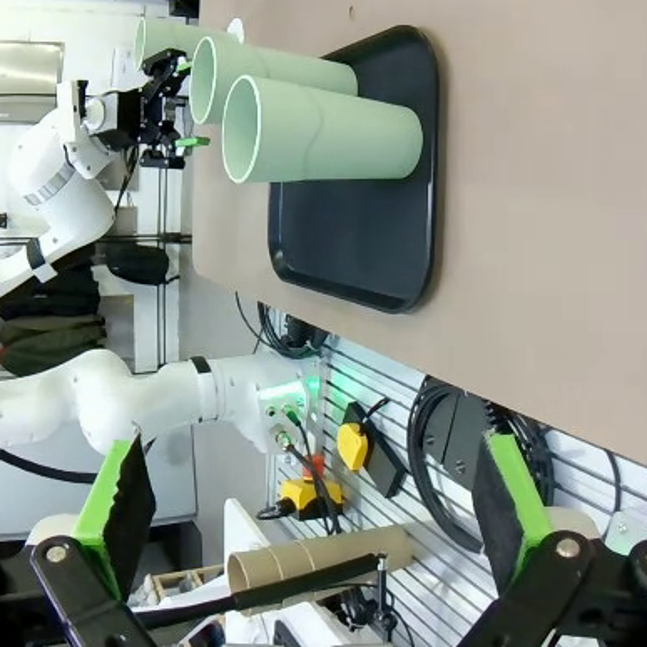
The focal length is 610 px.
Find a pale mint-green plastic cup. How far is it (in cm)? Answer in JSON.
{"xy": [288, 132], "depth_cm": 44.8}
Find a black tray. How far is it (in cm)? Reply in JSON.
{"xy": [348, 239], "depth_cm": 63.8}
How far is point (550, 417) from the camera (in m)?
0.391
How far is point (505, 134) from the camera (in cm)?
42.4
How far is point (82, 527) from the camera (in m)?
0.106
